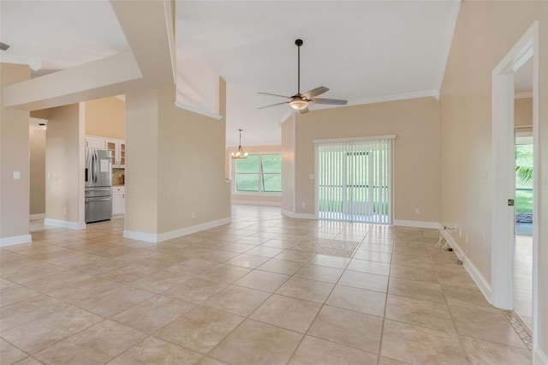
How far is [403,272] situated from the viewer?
313 centimetres

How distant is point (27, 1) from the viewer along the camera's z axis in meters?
3.14

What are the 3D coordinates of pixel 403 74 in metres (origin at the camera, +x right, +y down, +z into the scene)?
(2.74, -2.27, 5.32)

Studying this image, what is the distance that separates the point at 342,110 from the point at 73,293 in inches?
257

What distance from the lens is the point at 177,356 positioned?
1.65 metres

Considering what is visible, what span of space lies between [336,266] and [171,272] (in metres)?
2.10

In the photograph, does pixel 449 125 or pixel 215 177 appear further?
pixel 215 177

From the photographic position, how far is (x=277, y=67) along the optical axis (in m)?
5.32

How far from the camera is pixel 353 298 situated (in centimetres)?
245

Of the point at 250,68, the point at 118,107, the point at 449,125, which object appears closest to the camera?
the point at 449,125

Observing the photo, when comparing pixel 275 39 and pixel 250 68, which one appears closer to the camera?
pixel 275 39

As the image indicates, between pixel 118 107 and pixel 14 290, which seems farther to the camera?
pixel 118 107

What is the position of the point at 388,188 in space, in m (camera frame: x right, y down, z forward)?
(2.87, 0.14, 6.30)

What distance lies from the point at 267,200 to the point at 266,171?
1.34 m

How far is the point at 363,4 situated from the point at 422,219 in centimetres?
473

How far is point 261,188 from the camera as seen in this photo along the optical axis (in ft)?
37.5

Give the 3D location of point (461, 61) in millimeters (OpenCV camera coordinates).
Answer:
(2587, -1668, 3461)

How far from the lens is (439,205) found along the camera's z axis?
18.8 ft

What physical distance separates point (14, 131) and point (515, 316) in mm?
7300

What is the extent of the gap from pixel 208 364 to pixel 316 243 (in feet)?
10.4

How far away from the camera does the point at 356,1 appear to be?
347 centimetres

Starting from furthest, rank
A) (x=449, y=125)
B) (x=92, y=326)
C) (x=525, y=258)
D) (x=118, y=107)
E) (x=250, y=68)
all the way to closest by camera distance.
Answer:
(x=118, y=107) > (x=250, y=68) > (x=449, y=125) > (x=525, y=258) > (x=92, y=326)

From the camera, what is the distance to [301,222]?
264 inches
